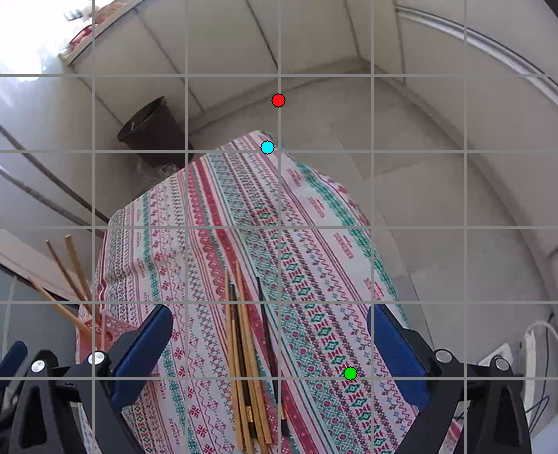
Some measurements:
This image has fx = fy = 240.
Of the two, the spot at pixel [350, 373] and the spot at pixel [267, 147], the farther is the spot at pixel [267, 147].
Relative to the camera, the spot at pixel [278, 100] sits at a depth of 1033 mm.
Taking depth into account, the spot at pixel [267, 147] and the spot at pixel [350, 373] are 384 mm apart.
